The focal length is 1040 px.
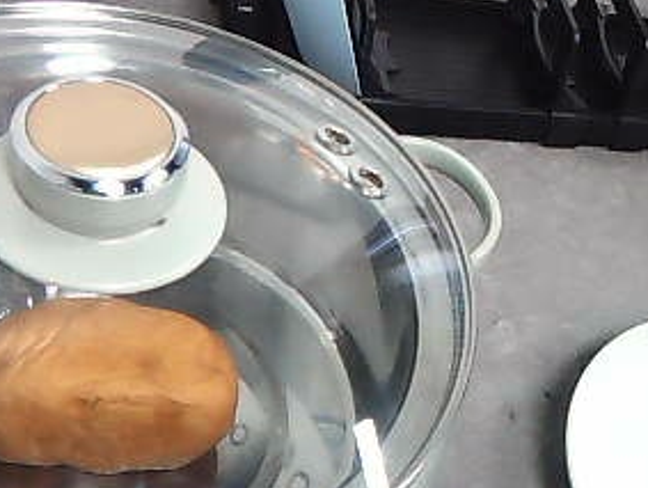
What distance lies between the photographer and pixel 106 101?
31.5cm

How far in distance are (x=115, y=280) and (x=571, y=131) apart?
40.4 cm

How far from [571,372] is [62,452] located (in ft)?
0.877

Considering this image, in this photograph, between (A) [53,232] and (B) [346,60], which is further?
(B) [346,60]

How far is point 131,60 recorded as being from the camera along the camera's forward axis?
16.80 inches

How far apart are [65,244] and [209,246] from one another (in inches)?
1.54

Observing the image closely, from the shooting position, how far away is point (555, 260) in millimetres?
583

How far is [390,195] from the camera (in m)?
0.401

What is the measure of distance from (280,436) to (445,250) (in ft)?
0.370

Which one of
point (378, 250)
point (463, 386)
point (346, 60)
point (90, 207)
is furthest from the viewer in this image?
point (346, 60)

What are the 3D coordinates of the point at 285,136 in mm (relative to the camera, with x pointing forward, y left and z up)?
(425, 15, 42)

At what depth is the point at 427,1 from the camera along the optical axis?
27.30 inches

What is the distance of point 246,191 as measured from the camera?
1.472ft

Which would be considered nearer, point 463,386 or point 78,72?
point 463,386

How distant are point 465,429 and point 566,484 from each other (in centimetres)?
5.6

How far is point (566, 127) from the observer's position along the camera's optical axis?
638 millimetres

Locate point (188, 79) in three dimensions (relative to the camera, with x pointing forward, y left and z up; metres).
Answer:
(0.429, 0.051, 0.063)

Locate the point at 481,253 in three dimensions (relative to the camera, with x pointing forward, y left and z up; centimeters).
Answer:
(40.2, -6.1, -0.3)

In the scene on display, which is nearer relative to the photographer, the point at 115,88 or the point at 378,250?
the point at 115,88

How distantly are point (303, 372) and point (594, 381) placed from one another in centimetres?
15.1

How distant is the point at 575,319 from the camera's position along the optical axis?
0.556 meters

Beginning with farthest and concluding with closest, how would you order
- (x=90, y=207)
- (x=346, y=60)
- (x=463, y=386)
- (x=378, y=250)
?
1. (x=346, y=60)
2. (x=378, y=250)
3. (x=463, y=386)
4. (x=90, y=207)

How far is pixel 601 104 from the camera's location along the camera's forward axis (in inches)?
25.44
